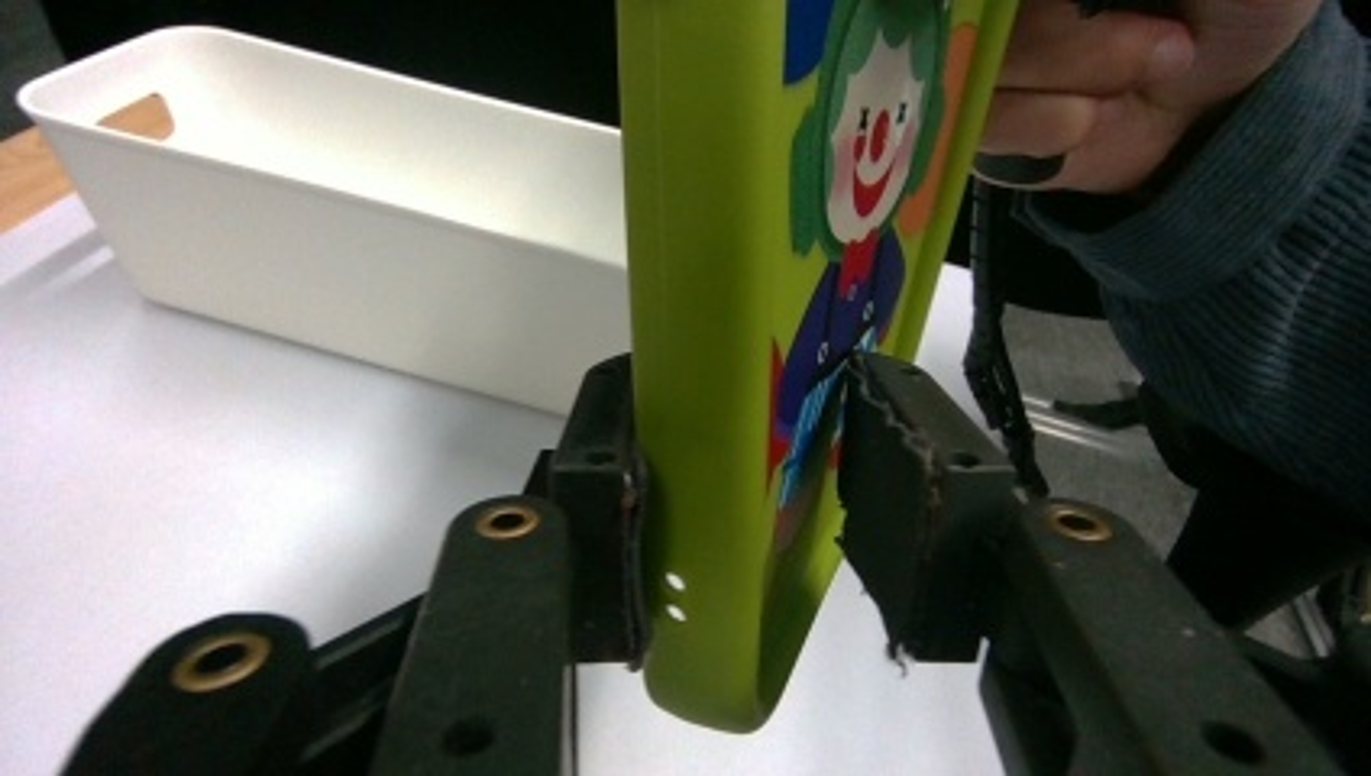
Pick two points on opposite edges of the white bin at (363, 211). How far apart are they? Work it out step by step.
Physical size ≈ 12.7 cm
Edges: (293, 338), (361, 69)
Size in pixels = √((361 - 293)² + (338 - 69)²) = 277 px
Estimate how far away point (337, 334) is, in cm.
30.4
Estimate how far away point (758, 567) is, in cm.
8.9
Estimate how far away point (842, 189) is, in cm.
8.5
